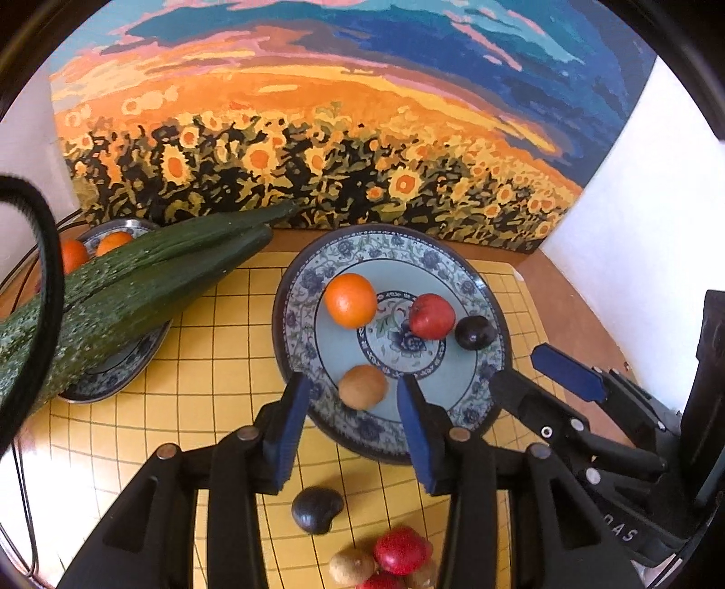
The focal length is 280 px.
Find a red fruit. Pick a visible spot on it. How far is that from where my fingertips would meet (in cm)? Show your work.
Where the fingertips would meet: pixel (349, 381), depth ≈ 13.1 cm
Red fruit: pixel (431, 320), depth ≈ 17.2 cm
Forward = object depth - fingertip depth = 17.2 - 13.1 = 4.1 cm
Right of the fingertips ≈ 5.2 cm
Down from the fingertips ≈ -2.8 cm
Distance = sqrt(forward^2 + right^2 + down^2) = sqrt(4.1^2 + 5.2^2 + (-2.8)^2) = 7.2 cm
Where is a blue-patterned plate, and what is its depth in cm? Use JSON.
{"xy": [403, 264], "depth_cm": 21.9}
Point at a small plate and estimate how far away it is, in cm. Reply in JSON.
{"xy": [127, 369], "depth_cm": 12.7}
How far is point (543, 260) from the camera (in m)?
0.31
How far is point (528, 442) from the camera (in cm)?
17.6
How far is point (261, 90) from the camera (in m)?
0.12
